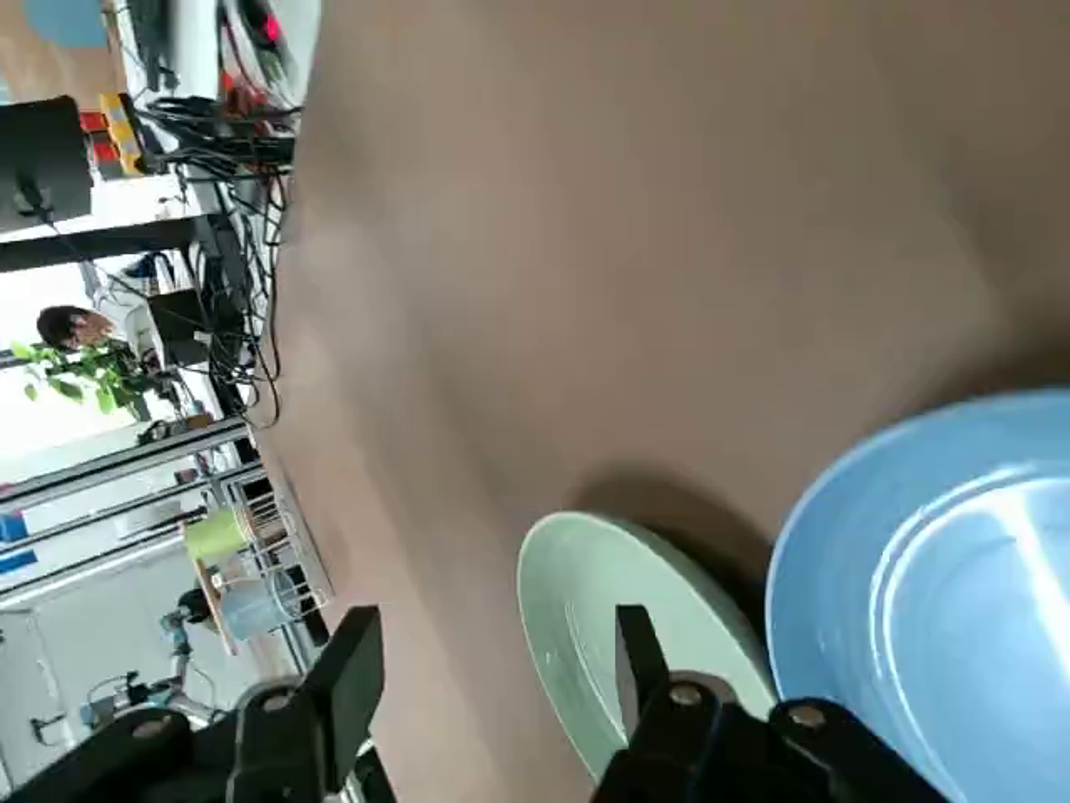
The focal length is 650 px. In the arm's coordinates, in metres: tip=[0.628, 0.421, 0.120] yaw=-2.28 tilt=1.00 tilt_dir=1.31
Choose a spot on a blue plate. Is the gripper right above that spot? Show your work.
Blue plate: pixel (920, 593)
Spot straight below the gripper: (816, 459)
Gap right in the image: about 0.043 m
Gap up in the image: about -0.026 m
Image right, in the arm's axes = (cos(yaw), sin(yaw)) = (cos(-2.28), sin(-2.28)) = (-0.651, -0.759)
Image up, in the arm's axes = (-sin(yaw), cos(yaw)) = (0.759, -0.651)
Move = gap right * image right + gap up * image up = 0.043 * (-0.651, -0.759) + (-0.026) * (0.759, -0.651) = (-0.048, -0.016) m
Goal = tip + move = (0.628, 0.421) + (-0.048, -0.016) = (0.580, 0.405) m
Length of the move = sqrt((-0.048)^2 + (-0.016)^2) = 0.051 m
Lined up (within 0.02 m)? 0.051 >= 0.02, so no
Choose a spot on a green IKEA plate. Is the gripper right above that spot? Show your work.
Green IKEA plate: pixel (589, 564)
Spot straight below the gripper: (816, 459)
Gap right in the image: about -0.106 m
Gap up in the image: about -0.119 m
Image right, in the arm's axes = (cos(yaw), sin(yaw)) = (cos(-2.28), sin(-2.28)) = (-0.651, -0.759)
Image up, in the arm's axes = (-sin(yaw), cos(yaw)) = (0.759, -0.651)
Move = gap right * image right + gap up * image up = -0.106 * (-0.651, -0.759) + (-0.119) * (0.759, -0.651) = (-0.021, 0.158) m
Goal = tip + move = (0.628, 0.421) + (-0.021, 0.158) = (0.607, 0.579) m
Length of the move = sqrt((-0.021)^2 + 0.158^2) = 0.159 m
Lined up (within 0.02 m)? 0.159 >= 0.02, so no
